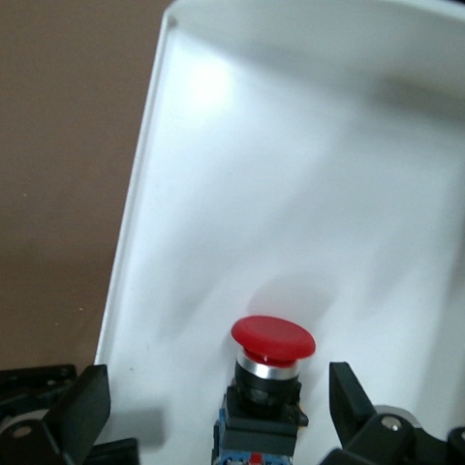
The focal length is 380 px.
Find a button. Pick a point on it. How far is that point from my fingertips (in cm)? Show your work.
Where the fingertips would meet: at (218, 370), depth ≈ 16.4 cm
Button: at (273, 342), depth ≈ 23.0 cm
Forward = object depth − fingertip depth = 23.0 − 16.4 = 6.6 cm
Right of the fingertips ≈ 2.9 cm
Down from the fingertips ≈ 0.7 cm
Distance = √(forward² + right² + down²) = √(6.6² + 2.9² + 0.7²) = 7.2 cm
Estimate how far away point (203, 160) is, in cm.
25.3
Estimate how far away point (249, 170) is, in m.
0.26
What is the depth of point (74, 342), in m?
0.33
